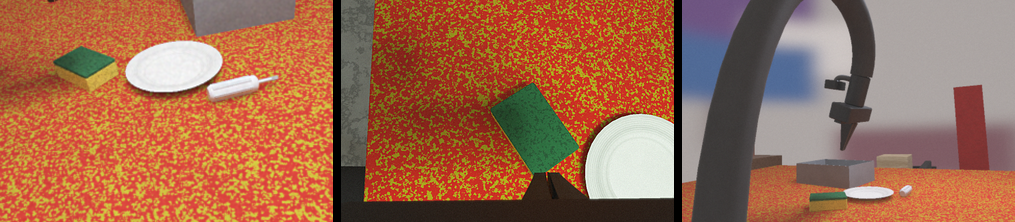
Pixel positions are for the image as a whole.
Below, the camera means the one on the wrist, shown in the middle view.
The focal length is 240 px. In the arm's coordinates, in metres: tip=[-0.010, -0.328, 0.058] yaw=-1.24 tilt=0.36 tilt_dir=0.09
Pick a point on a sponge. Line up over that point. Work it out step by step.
Sponge: pixel (534, 129)
Going straight down, the gripper lands at: (528, 172)
Offset right in the picture ≈ 0.005 m
Offset up in the picture ≈ 0.049 m
Picture right, in the arm's axes = (cos(yaw), sin(yaw)) = (cos(-1.24), sin(-1.24)) = (0.325, -0.946)
Picture up, in the arm's axes = (-sin(yaw), cos(yaw)) = (0.946, 0.325)
Move = offset right · picture right + offset up · picture up = 0.005 · (0.325, -0.946) + 0.049 · (0.946, 0.325) = (0.048, 0.011) m
New position = tip + move = (-0.010, -0.328) + (0.048, 0.011) = (0.038, -0.317) m
Length of the move = √(0.048² + 0.011²) = 0.049 m
Lined up already (within 0.02 m)? 0.049 ≥ 0.02, so no
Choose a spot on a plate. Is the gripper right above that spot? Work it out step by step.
Plate: pixel (645, 161)
Going straight down, the gripper lands at: (528, 172)
Offset right in the picture ≈ 0.152 m
Offset up in the picture ≈ 0.011 m
Picture right, in the arm's axes = (cos(yaw), sin(yaw)) = (cos(-1.24), sin(-1.24)) = (0.325, -0.946)
Picture up, in the arm's axes = (-sin(yaw), cos(yaw)) = (0.946, 0.325)
Move = offset right · picture right + offset up · picture up = 0.152 · (0.325, -0.946) + 0.011 · (0.946, 0.325) = (0.060, -0.140) m
New position = tip + move = (-0.010, -0.328) + (0.060, -0.140) = (0.050, -0.468) m
Length of the move = √(0.060² + (-0.140)²) = 0.152 m
Lined up (within 0.02 m)? 0.152 ≥ 0.02, so no
